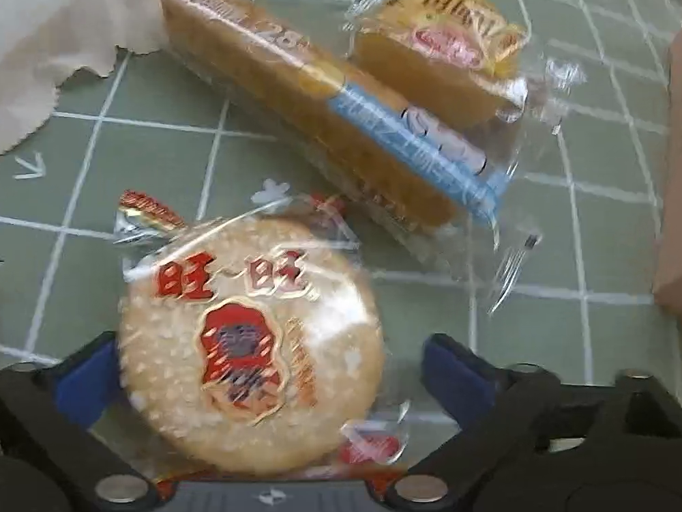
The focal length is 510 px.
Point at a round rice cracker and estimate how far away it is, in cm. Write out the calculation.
Location: (301, 347)
Edges: (119, 346), (382, 346)
Size in pixels = 382 − 119 = 263 px
Physical size ≈ 6.4 cm
Depth = focal length × physical size ÷ size in pixels = 510 × 6.4 ÷ 263 = 12.4 cm
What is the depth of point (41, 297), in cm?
16.6
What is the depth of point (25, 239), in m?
0.176
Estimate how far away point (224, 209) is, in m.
0.184
